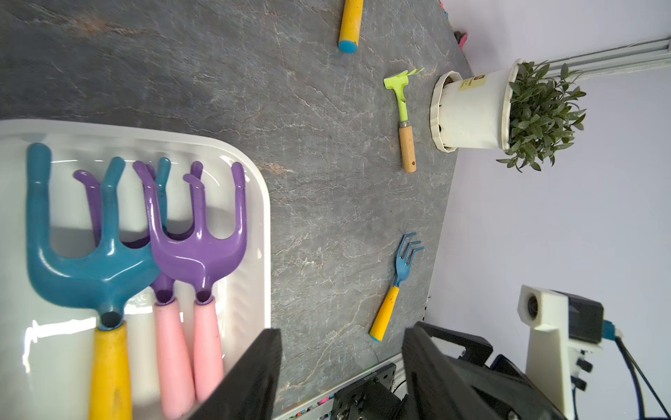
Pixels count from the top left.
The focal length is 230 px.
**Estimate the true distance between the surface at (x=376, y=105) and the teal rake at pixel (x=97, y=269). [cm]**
37.0 cm

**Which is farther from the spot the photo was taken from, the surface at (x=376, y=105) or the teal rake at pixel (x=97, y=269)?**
the surface at (x=376, y=105)

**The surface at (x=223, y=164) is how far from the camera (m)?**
0.195 m

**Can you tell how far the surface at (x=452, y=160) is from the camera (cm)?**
63.8 cm

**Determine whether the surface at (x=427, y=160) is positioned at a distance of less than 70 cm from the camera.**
yes

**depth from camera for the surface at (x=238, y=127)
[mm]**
235 mm

